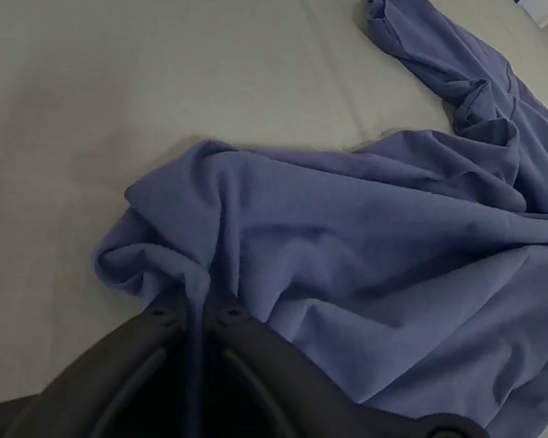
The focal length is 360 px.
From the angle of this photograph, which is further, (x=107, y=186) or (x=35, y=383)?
(x=107, y=186)

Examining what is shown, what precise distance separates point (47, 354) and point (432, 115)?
26.4 centimetres

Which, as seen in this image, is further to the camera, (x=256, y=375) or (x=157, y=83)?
(x=157, y=83)

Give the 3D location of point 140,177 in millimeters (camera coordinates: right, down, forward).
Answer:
(-49, -14, 125)

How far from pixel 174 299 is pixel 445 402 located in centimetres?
15.2

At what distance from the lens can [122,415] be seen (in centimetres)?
6.5

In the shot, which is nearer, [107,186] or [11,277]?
[11,277]

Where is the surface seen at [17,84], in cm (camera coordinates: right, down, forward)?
(-10.0, -5.0, 10.8)

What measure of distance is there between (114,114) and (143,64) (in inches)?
1.20

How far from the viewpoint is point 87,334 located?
10.4 cm

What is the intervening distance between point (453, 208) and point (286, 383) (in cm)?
13.8

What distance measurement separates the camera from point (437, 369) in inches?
6.55

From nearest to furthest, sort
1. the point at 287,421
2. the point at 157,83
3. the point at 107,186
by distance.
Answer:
the point at 287,421 → the point at 107,186 → the point at 157,83

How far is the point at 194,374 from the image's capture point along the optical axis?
9.3 centimetres

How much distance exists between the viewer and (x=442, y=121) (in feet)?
0.810

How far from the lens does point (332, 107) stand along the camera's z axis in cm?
19.0

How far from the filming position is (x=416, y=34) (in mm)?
245

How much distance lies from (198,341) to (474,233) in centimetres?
15.4

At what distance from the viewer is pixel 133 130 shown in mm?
130

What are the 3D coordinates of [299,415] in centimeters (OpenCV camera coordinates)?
(0.6, 3.8, 6.4)

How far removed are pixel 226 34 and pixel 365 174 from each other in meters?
0.102

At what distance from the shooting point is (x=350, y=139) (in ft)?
0.618

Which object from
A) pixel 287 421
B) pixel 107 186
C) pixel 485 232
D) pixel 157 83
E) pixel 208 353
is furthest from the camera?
pixel 485 232
